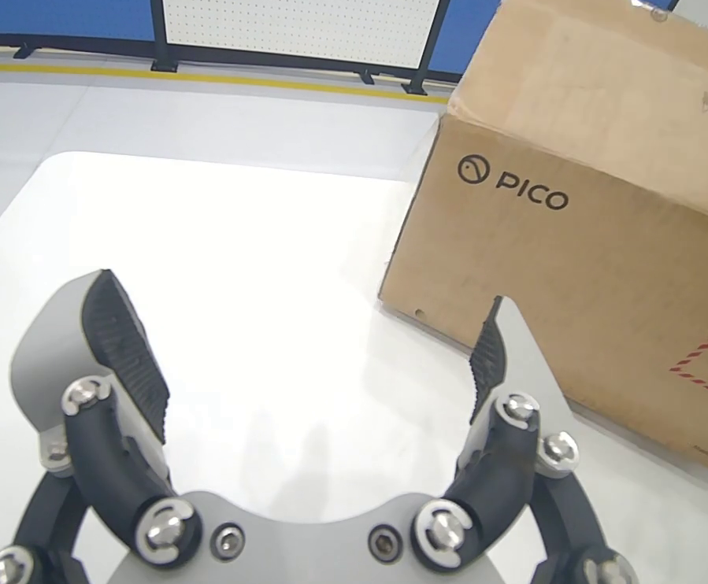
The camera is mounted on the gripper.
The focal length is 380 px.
Tell me how far it is between the point at <438, 200> and the point at <182, 113>.
(A) 1758 millimeters (B) 3838 millimeters
-> A
How much distance separates the camera from the point at <641, 228>?
(A) 134 millimeters (B) 211 millimeters
-> B
From the camera's point of view, is the point at <289, 252> more than 500 millimeters away?
(A) No (B) Yes
-> A
Tell me how far into the scene the point at <454, 339> sits, measured from the camera.
(A) 642 millimeters (B) 334 millimeters
-> B
